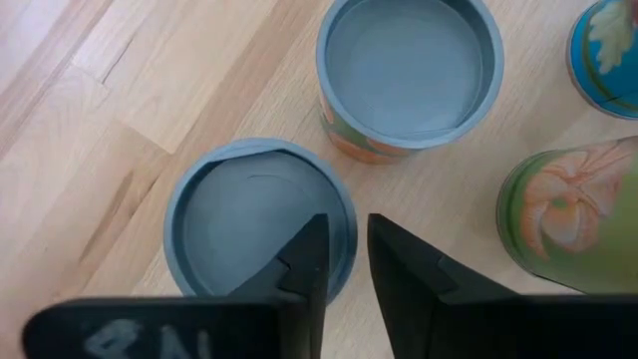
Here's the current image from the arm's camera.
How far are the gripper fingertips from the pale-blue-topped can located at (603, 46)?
153 mm
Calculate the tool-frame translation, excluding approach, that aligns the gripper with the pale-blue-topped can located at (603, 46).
right: 123 mm, up: 61 mm
